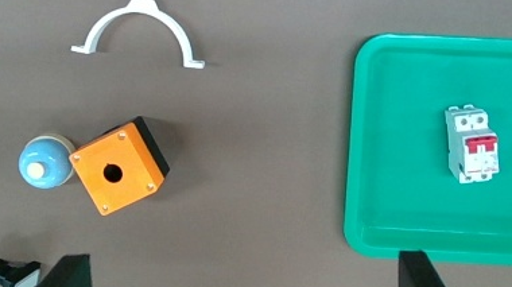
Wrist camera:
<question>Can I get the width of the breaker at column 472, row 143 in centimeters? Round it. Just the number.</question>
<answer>6</answer>
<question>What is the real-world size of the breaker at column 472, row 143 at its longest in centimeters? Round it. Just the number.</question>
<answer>9</answer>
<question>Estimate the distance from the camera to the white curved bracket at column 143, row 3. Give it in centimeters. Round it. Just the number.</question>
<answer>59</answer>
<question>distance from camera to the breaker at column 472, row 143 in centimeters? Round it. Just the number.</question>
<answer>54</answer>
